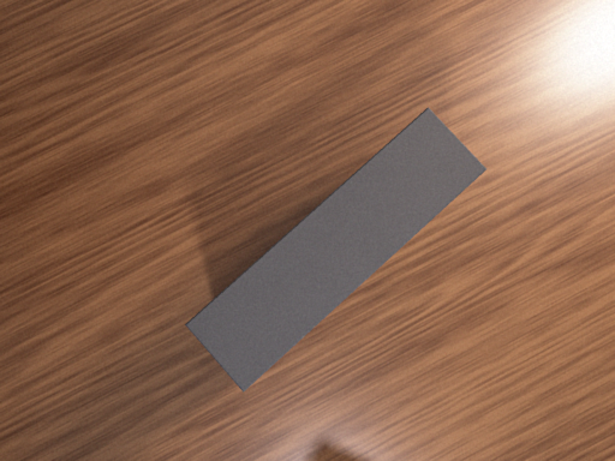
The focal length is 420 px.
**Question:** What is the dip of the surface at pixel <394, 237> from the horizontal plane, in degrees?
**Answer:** ~0°

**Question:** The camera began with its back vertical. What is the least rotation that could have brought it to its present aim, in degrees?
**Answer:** ~85°

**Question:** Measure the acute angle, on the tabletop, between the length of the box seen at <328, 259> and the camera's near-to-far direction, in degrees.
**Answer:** ~46°

